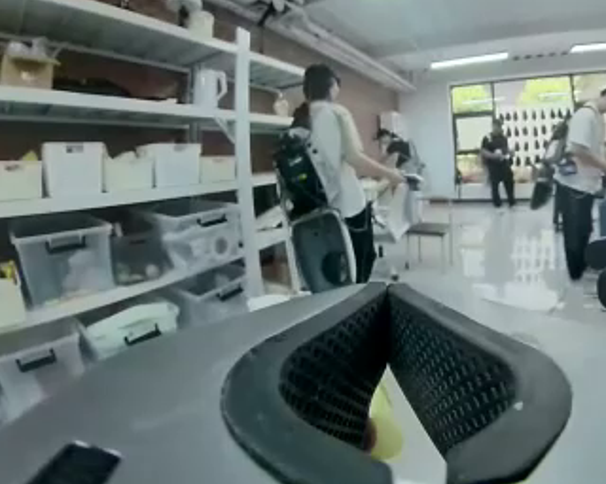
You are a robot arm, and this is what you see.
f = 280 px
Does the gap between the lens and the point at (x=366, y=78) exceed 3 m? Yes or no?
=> yes
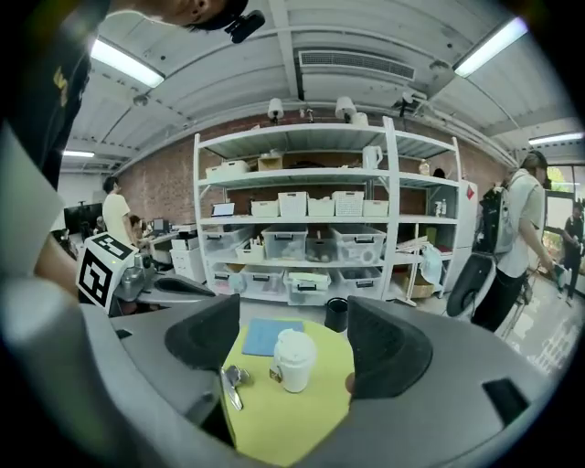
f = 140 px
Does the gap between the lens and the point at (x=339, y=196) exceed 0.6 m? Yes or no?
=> yes
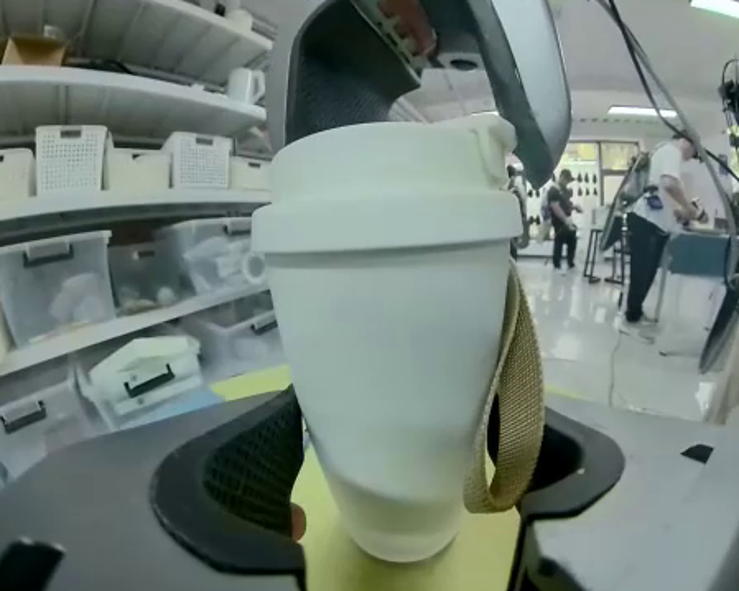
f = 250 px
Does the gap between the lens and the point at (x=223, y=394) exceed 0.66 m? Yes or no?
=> no
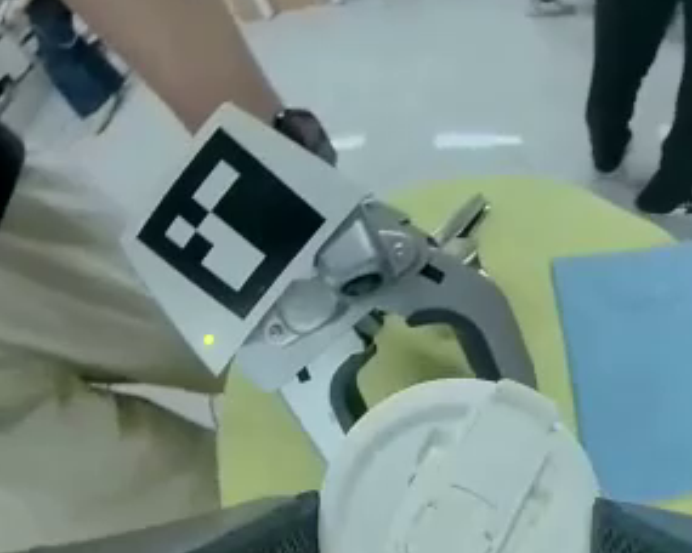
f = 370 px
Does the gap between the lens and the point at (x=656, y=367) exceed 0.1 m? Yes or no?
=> yes
